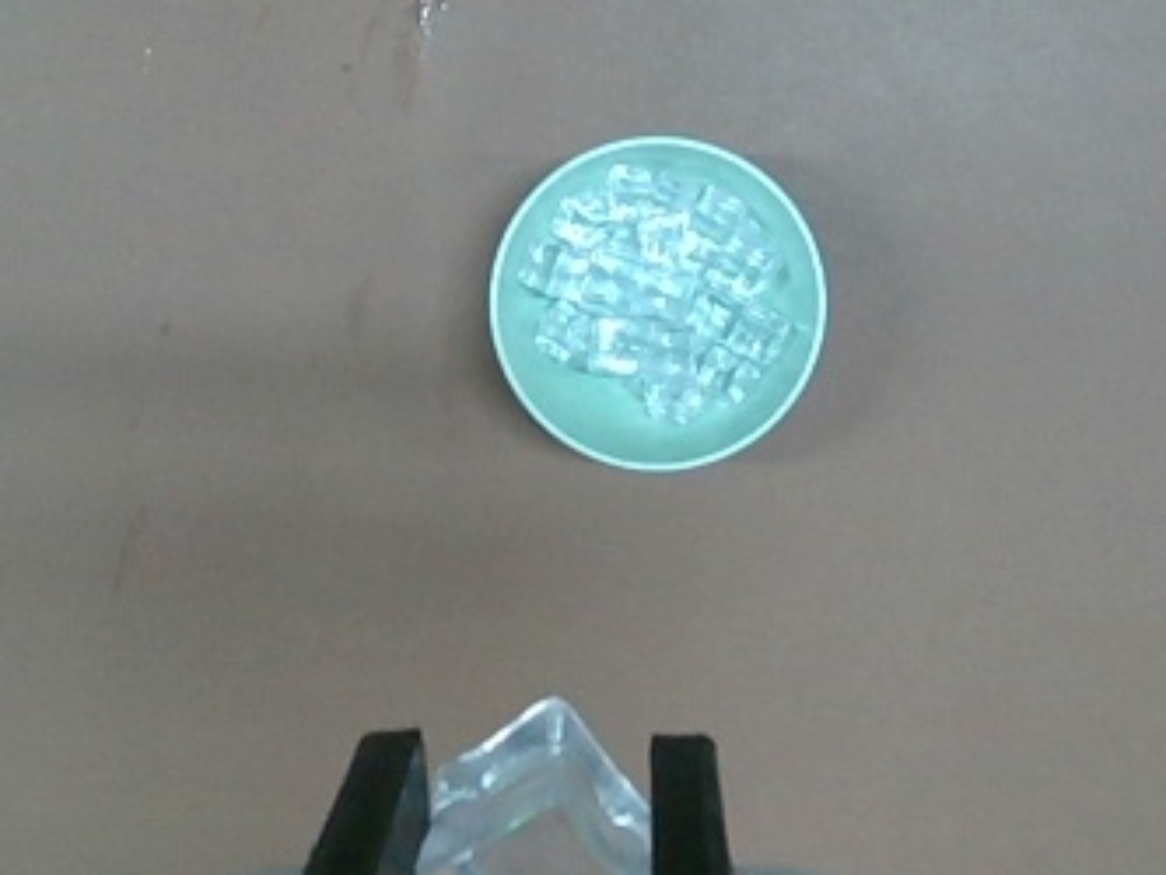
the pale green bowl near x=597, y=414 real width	13.6 cm.
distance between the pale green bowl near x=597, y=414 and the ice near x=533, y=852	40.3 cm.
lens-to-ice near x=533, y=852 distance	17.4 cm.
